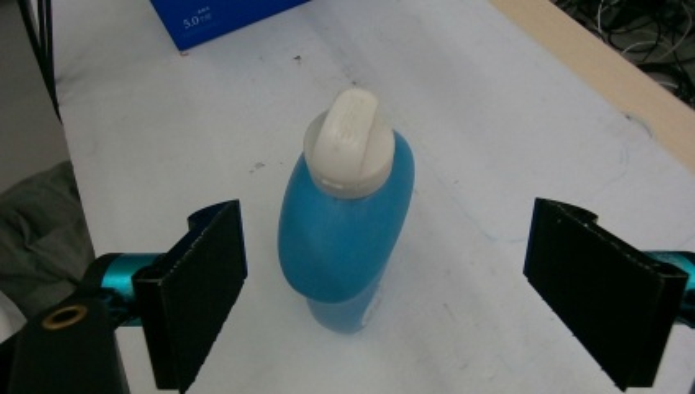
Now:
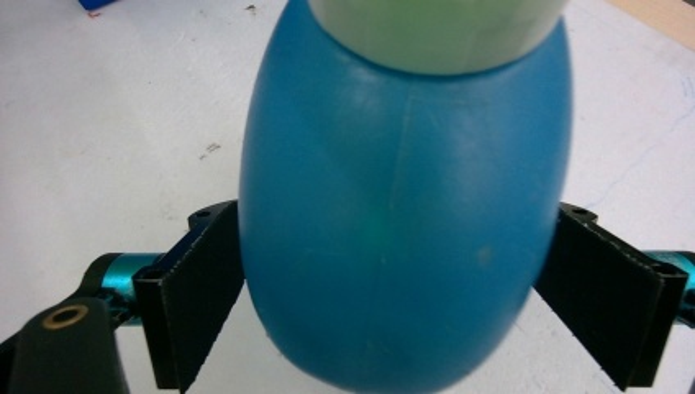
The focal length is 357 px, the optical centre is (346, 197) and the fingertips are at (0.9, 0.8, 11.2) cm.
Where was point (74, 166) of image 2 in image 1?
[165, 168]
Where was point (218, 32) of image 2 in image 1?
[272, 75]
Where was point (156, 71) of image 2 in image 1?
[225, 103]
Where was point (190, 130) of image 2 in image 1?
[245, 151]
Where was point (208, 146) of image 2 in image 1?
[256, 164]
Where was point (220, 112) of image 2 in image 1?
[267, 139]
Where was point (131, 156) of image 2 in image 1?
[203, 165]
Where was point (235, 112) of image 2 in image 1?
[277, 140]
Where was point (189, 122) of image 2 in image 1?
[244, 144]
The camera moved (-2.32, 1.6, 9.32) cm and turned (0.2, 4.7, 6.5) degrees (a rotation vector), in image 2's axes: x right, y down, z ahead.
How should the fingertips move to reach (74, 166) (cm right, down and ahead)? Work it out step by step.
In image 1: (165, 168)
Lens distortion: small
Without the rotation = (165, 168) rotated by (-0.2, -4.7, -6.5) degrees = (124, 191)
Shift in x = 124 - 74 = 50 px
Pixels from centre = 124 - 346 = -222 px
Depth = (focal length * move right - pixels from centre * move ahead) / shift = (357 * (-2.32) - (-222) * 9.32) / 50 = (-828.24 - (-2069.04)) / 50 = 1240.8 / 50 = 24.8 cm
Right of the camera ~ -19.1 cm
Down from the camera ~ -2.2 cm
From the fingertips = (right, down, depth) - fingertips = (-19.1, -2.2, 24.8) - (0.9, 0.8, 11.2) = (-20.0, -3.0, 13.6) cm
Between the fingers? no
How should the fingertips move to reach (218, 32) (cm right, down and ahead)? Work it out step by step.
In image 1: (272, 75)
Lens distortion: small
Without the rotation = (272, 75) rotated by (-0.2, -4.7, -6.5) degrees = (227, 85)
Shift in y = 85 - 32 = 53 px
Pixels from centre = 85 - 197 = -112 px
Depth = (focal length * move down - pixels from centre * move ahead) / shift = (357 * 1.6 - (-112) * 9.32) / 53 = (571.2 - (-1043.84)) / 53 = 1615.04 / 53 = 30.5 cm
Right of the camera ~ -10.9 cm
Down from the camera ~ -14.2 cm
From the fingertips = (right, down, depth) - fingertips = (-10.9, -14.2, 30.5) - (0.9, 0.8, 11.2) = (-11.8, -15.0, 19.3) cm
Between the fingers? no
